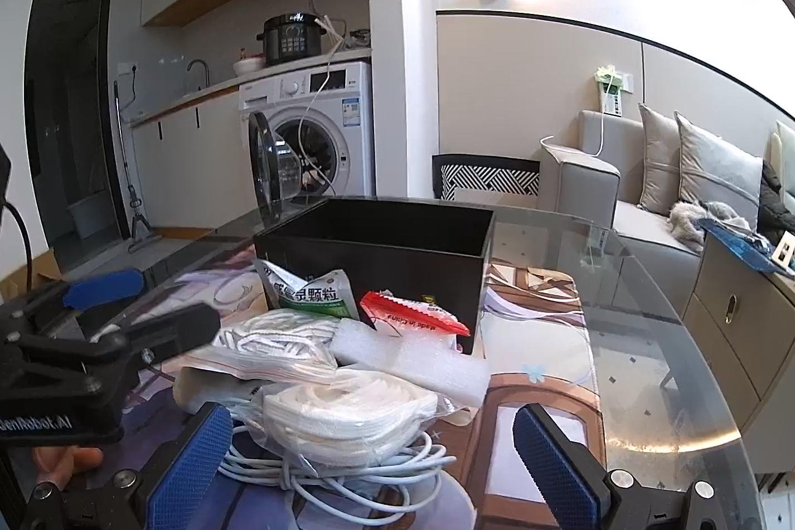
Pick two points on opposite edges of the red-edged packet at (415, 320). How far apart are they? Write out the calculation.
True span ≈ 6.5 cm
Edge pixels: (362, 308), (470, 334)
Span in the image = √((470 − 362)² + (334 − 308)²) = 111 px
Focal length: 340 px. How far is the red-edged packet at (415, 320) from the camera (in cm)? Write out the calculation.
Distance = focal length × true span ÷ span in the image = 340 × 6.5 ÷ 111 = 19.9 cm
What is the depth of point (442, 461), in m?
0.141
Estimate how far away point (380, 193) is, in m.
1.278
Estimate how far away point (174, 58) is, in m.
1.698
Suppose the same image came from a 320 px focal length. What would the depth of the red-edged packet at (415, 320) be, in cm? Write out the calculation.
Distance = focal length × true span ÷ span in the image = 320 × 6.5 ÷ 111 = 18.7 cm
